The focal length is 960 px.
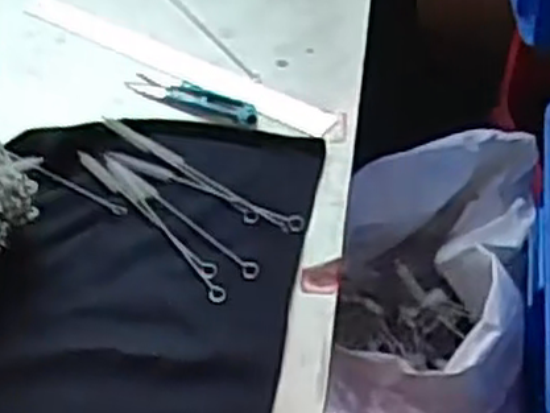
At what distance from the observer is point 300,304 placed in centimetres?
61.4

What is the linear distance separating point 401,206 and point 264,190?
14.87 inches

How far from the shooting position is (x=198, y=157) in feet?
2.37

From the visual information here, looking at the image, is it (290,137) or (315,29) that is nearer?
(290,137)

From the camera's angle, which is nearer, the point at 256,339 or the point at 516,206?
the point at 256,339

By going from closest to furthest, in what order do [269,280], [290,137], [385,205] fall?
[269,280] < [290,137] < [385,205]

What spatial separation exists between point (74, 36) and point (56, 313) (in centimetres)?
34.1

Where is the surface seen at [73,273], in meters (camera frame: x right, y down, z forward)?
(-0.134, 0.045, 0.634)

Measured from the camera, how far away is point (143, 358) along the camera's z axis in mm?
579

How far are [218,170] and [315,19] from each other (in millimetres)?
235

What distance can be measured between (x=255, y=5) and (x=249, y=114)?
0.17 m

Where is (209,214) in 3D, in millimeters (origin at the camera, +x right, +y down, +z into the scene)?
(-47, 6, 677)

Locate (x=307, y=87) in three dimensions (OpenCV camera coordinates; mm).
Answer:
(27, -97, 800)

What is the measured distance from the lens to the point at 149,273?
63.8 centimetres

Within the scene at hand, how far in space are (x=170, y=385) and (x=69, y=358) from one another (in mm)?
65

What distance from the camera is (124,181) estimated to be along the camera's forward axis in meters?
0.70

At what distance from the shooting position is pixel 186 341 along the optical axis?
589 mm

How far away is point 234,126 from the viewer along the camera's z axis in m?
0.76

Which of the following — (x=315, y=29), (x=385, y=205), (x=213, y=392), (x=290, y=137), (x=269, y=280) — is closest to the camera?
(x=213, y=392)

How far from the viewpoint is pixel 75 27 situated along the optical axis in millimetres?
880

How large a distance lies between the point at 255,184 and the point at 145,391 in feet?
0.60

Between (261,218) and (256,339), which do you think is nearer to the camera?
(256,339)

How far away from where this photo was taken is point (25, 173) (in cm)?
64.4
